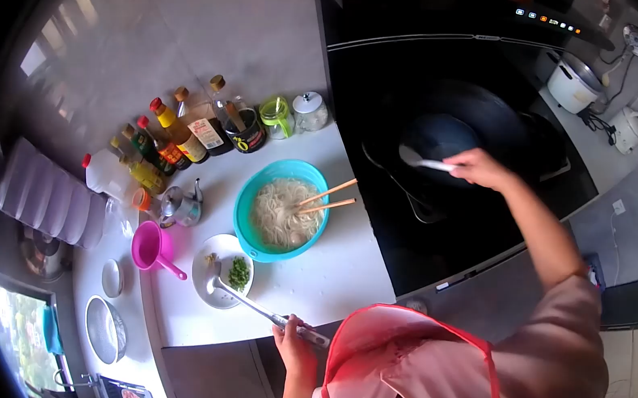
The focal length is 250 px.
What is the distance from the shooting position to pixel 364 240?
0.572 m

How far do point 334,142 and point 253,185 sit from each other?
0.256 meters

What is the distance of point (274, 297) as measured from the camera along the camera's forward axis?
1.790ft

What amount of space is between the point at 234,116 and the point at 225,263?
0.361 m

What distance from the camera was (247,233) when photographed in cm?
53.3

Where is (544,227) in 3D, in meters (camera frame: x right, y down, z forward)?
(0.334, 0.041, 0.257)

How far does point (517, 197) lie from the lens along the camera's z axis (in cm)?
31.0

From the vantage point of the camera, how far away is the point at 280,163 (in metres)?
0.588

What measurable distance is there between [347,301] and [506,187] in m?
0.400

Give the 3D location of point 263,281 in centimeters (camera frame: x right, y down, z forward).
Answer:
(-13.9, 19.8, 56.8)

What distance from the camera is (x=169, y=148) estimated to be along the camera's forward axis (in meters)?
0.639

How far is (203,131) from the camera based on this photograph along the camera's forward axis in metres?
0.618

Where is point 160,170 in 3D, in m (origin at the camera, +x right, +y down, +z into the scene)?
(-0.523, -0.096, 0.693)

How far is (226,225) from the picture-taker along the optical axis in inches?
24.93

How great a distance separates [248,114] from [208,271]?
410 mm

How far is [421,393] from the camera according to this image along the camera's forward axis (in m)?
0.187

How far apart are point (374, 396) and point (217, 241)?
51.8 centimetres
